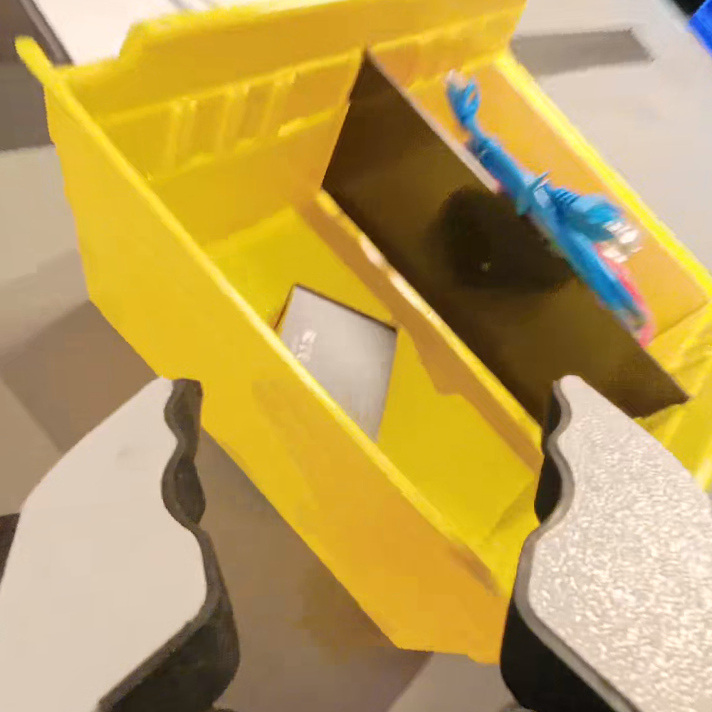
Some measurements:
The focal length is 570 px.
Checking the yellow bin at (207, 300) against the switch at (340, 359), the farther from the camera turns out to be the switch.
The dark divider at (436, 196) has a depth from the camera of 10.5 inches.
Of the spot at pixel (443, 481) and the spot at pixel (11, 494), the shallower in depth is the spot at pixel (11, 494).
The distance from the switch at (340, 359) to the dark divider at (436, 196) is 3.5 inches.
